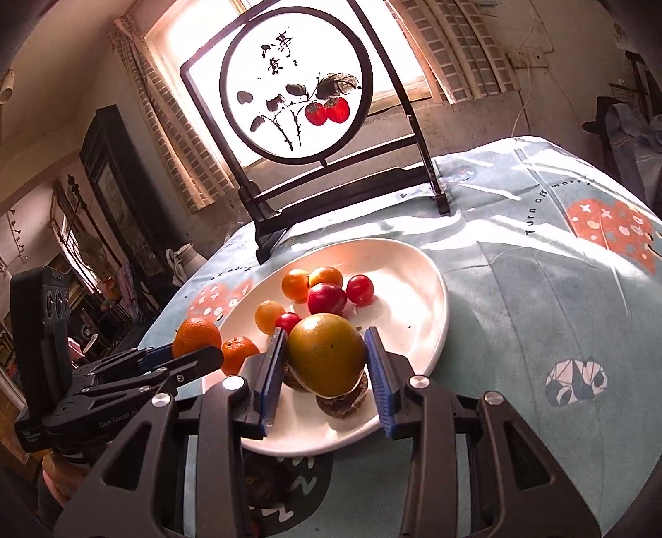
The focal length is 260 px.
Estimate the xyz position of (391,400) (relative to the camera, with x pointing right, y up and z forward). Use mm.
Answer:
(20, -41, 70)

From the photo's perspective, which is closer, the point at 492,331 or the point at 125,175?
the point at 492,331

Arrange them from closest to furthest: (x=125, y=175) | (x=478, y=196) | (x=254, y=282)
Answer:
(x=478, y=196) < (x=254, y=282) < (x=125, y=175)

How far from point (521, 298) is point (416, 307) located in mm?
97

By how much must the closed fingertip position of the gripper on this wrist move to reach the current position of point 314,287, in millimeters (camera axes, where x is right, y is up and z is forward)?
(-14, 19, 124)

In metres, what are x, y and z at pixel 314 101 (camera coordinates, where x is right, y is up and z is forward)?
(-0.022, 0.274, 0.348)

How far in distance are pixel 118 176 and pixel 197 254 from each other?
34.92 inches

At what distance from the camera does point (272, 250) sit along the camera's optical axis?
0.514 meters

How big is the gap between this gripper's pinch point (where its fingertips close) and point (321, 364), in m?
0.027

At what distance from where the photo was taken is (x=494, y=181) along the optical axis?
0.326m

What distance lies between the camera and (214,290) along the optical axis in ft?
1.495

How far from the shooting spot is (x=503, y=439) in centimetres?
4.6

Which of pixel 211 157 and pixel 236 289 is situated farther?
pixel 211 157

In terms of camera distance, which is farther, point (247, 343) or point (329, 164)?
point (329, 164)

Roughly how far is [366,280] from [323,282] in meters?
0.049

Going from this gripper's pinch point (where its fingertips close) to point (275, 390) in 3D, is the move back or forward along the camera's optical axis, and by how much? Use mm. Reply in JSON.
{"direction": "back", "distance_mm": 44}

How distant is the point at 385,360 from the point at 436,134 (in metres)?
1.025

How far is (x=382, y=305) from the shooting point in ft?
0.802

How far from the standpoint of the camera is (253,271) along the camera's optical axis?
0.468 m

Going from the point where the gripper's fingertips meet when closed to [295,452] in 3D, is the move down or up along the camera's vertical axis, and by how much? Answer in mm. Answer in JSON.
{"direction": "down", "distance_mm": 77}

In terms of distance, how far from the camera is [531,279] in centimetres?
16.9

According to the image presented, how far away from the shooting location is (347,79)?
30.3 centimetres

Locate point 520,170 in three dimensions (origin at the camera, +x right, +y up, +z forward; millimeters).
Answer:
(316, 163, 306)

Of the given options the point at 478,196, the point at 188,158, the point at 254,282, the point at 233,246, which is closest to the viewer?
the point at 478,196

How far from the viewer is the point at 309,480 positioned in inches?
5.35

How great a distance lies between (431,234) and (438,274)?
0.133 meters

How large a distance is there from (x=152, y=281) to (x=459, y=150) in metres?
2.087
